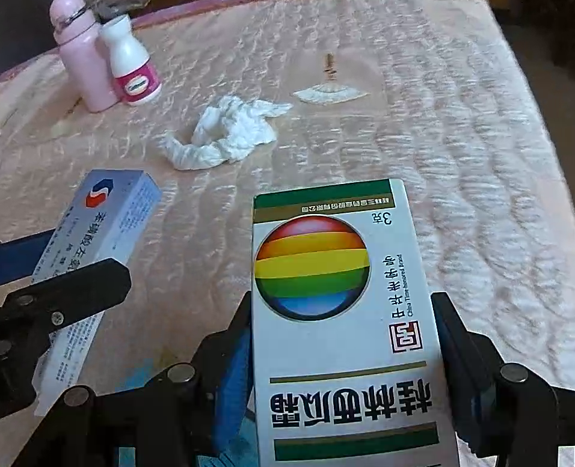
Is the rainbow ball located at [331, 262] less than 5 centimetres from the camera? Answer: Nope
Identify the one closer to the camera: the grey-blue box located at [108, 208] or the spot at [266, 365]. Answer: The spot at [266, 365]
Where along the depth axis is the crumpled white tissue located at [225, 133], counting from the camera? Round it. Answer: 29 centimetres
What is the depth value of the pink bottle located at [81, 58]? Round it. Answer: 37 centimetres
Between the spot at [139, 83] and the spot at [337, 165], which is nearer the lens? Answer: The spot at [337, 165]
i need the depth for the pink label located at [138, 84]
Round it. Answer: 38 centimetres
Along the viewing direction, how far away is the spot at [360, 218]? Round it. Answer: 11 centimetres
Compare the spot at [197, 65] with the spot at [316, 157]: which one is closer to the camera? Answer: The spot at [316, 157]
